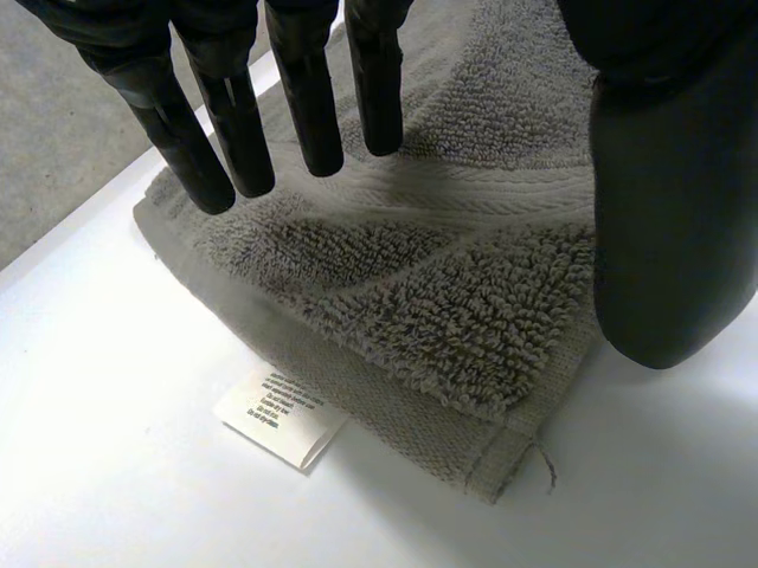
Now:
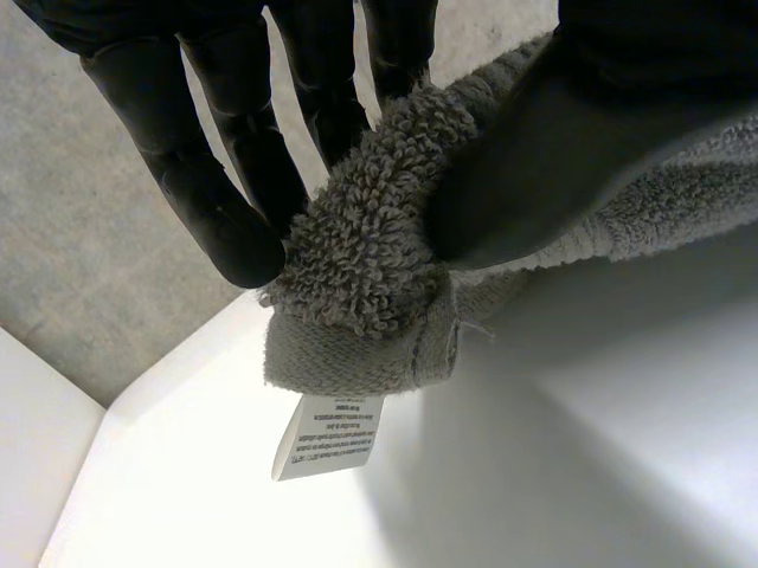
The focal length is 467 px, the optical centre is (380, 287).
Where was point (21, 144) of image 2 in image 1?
out of view
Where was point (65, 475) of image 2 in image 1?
out of view
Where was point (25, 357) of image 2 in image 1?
out of view
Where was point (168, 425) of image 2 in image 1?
out of view
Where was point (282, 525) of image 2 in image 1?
out of view
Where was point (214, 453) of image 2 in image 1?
out of view
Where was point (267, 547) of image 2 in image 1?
out of view
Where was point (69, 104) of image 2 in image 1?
out of view
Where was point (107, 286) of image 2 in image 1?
out of view
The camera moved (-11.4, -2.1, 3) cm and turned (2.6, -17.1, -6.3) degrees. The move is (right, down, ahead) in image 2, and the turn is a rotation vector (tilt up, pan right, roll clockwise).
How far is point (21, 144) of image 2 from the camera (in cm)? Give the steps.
Same point in image 1: out of view, so can't triangulate
Estimated depth ≈ 54.5 cm
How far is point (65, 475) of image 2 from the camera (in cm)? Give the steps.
Same point in image 1: out of view, so can't triangulate
Estimated depth ≈ 49.7 cm
